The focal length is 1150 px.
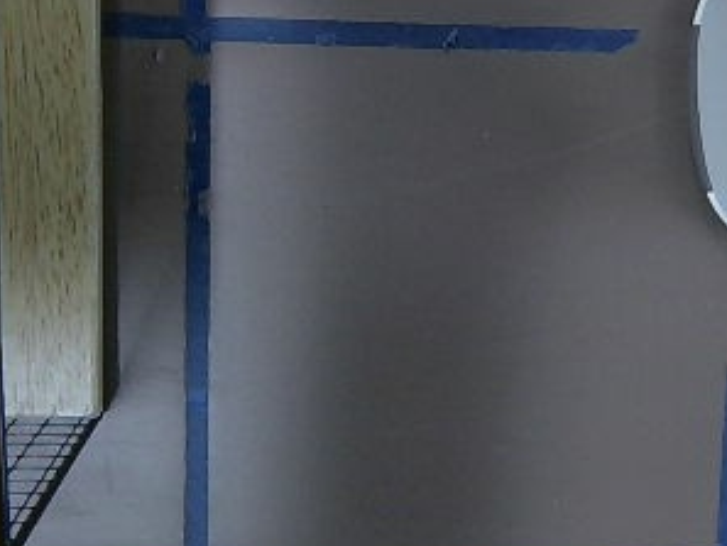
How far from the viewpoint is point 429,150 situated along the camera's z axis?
481mm

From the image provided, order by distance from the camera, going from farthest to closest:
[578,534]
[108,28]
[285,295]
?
[578,534] > [285,295] > [108,28]

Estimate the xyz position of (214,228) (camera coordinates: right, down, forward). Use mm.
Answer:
(-62, -19, 486)

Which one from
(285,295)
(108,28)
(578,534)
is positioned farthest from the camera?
(578,534)

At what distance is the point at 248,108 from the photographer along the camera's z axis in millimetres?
474

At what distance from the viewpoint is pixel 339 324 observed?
0.500 meters

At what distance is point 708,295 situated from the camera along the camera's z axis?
50.2 cm

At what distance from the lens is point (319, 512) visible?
52.2cm

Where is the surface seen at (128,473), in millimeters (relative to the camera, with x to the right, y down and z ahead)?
(-101, 87, 513)

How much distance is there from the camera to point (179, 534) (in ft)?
1.712

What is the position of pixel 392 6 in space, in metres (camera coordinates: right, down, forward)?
(0.012, -0.109, 0.465)

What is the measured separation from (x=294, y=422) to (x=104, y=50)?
17.7 centimetres

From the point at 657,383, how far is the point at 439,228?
12.4 cm

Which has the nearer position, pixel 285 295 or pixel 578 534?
pixel 285 295

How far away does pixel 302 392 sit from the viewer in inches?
19.96

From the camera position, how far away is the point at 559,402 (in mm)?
513

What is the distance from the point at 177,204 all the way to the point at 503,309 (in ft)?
0.479

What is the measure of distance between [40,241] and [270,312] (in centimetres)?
9.7

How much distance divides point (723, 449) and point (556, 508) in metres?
0.082

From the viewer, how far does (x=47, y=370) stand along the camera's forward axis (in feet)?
1.593

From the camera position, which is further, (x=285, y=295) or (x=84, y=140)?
(x=285, y=295)

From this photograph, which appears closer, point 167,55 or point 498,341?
point 167,55

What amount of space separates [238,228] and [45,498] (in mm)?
129
